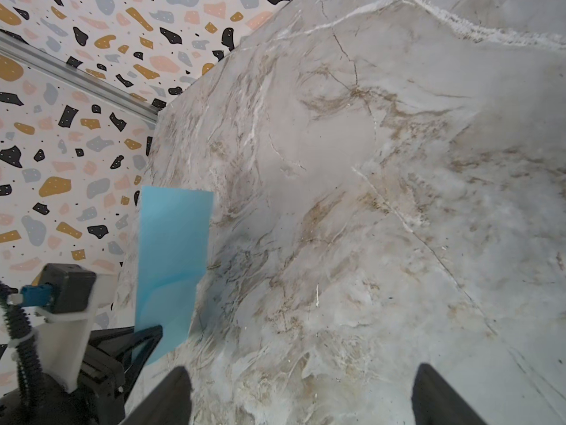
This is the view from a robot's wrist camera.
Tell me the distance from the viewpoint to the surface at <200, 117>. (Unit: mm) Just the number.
596
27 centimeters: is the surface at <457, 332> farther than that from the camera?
No.
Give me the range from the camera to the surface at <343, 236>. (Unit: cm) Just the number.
27.0
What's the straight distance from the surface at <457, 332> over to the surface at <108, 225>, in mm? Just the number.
811
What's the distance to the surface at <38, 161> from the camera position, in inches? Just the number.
27.8
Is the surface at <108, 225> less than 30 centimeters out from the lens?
No.
